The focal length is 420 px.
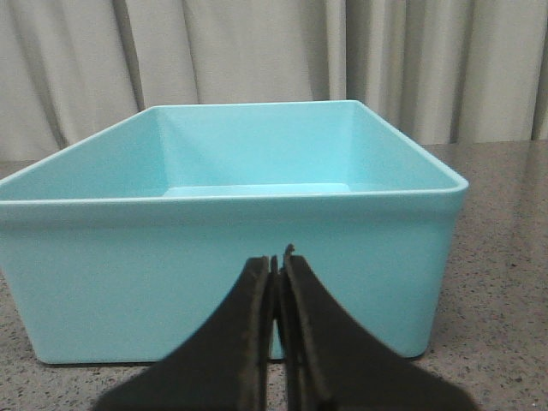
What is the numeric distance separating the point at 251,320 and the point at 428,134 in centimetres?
68.5

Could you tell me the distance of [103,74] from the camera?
628 mm

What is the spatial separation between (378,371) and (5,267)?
0.20 meters

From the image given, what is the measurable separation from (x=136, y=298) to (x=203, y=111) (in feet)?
1.01

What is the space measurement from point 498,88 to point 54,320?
702mm

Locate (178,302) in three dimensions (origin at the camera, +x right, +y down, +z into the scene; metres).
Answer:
(-0.049, 0.059, 0.214)

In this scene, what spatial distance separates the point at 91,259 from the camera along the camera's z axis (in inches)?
8.00

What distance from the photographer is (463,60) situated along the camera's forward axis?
2.263 feet

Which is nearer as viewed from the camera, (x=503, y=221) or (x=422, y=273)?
(x=422, y=273)

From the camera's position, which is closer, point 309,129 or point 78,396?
point 78,396

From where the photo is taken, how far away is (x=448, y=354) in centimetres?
23.4

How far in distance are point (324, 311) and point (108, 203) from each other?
0.14 meters

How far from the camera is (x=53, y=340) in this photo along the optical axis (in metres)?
0.23

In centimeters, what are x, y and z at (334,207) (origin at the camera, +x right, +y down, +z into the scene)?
(2.7, 1.0, 19.1)

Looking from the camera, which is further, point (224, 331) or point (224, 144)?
point (224, 144)

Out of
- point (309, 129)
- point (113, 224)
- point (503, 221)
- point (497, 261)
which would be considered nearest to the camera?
point (113, 224)

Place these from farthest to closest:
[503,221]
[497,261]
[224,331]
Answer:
[503,221]
[497,261]
[224,331]

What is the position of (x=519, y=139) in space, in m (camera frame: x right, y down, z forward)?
(0.405, -0.078, 0.701)

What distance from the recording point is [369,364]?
0.217 feet

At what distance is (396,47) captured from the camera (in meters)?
0.68

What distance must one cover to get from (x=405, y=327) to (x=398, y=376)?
0.570 ft

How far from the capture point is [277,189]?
1.630 ft

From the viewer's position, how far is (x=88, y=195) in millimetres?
300
